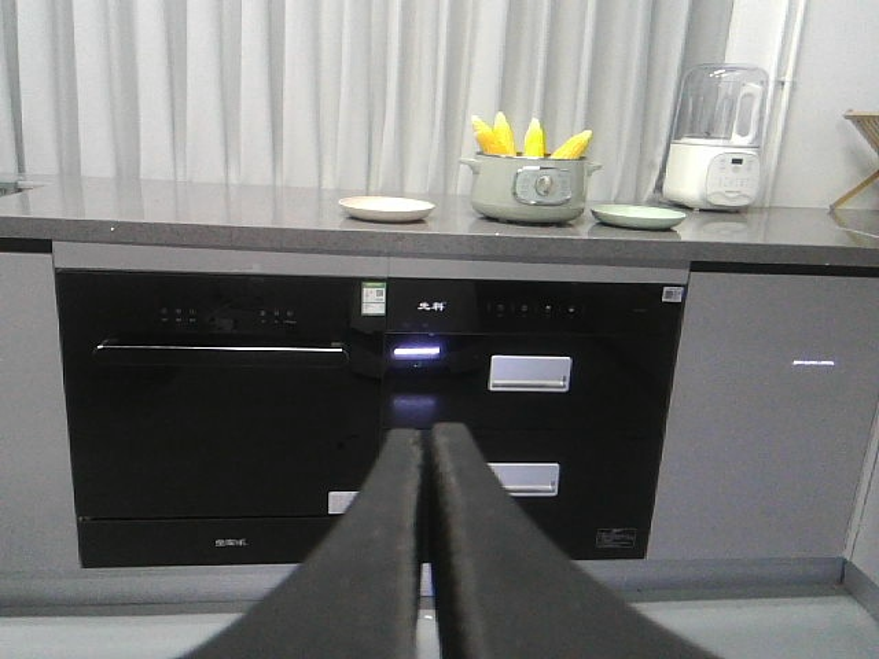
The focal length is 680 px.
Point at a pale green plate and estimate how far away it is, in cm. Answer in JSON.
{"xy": [639, 214], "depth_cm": 149.4}
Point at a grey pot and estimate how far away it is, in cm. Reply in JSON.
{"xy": [532, 190], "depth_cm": 131.4}
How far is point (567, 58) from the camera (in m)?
1.791
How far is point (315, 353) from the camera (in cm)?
128.4
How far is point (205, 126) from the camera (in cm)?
179.9
